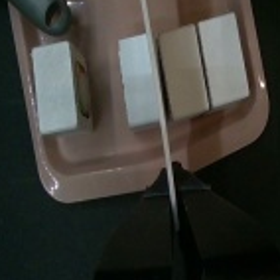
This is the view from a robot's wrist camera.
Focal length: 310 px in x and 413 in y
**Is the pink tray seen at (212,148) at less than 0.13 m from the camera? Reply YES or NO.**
NO.

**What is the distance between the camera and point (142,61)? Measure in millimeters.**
Maybe 173 mm.

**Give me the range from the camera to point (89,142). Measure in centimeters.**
Depth: 20.9 cm.

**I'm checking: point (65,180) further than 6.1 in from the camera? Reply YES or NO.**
YES.

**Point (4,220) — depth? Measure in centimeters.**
Looks like 21.8 cm.

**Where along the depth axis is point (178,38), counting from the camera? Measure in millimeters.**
Close to 174 mm.

